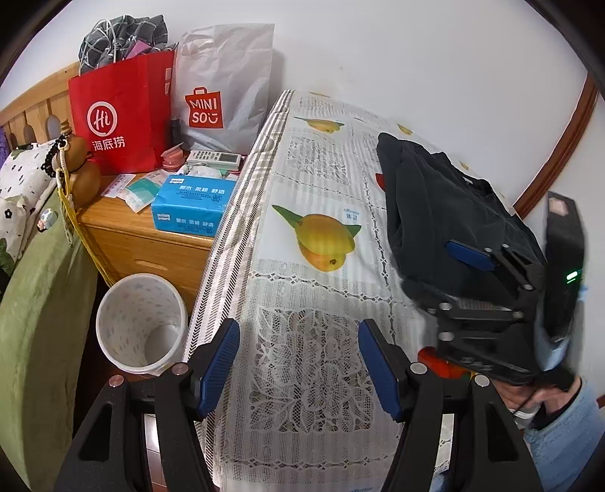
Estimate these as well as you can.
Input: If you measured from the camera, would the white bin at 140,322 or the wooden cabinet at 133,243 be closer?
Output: The wooden cabinet
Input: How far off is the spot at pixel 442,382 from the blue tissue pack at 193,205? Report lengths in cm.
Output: About 35 cm
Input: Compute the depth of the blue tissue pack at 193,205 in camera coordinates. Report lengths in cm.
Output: About 32 cm
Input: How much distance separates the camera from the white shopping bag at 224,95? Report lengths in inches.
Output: About 15 in
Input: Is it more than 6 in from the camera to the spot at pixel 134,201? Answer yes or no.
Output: Yes
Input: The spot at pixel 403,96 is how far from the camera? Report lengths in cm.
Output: About 45 cm
